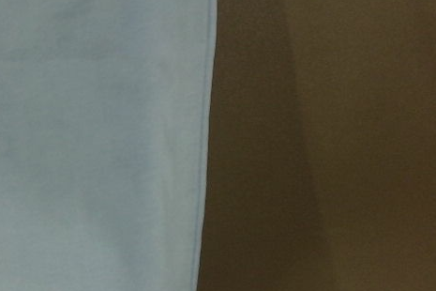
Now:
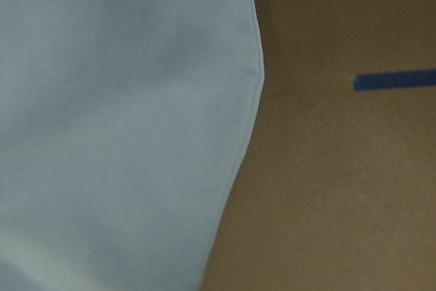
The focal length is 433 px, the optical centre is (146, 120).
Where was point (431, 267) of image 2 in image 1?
out of view
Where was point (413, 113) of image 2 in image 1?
out of view
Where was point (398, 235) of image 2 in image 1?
out of view
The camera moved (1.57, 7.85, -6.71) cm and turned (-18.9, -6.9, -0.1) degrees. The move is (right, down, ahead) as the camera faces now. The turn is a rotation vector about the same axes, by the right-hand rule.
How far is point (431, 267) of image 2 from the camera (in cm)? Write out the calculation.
Match in image 1: out of view, so can't triangulate
Depth ≈ 28.2 cm
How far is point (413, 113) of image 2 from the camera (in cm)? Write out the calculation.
Match in image 1: out of view, so can't triangulate
Depth ≈ 25.5 cm
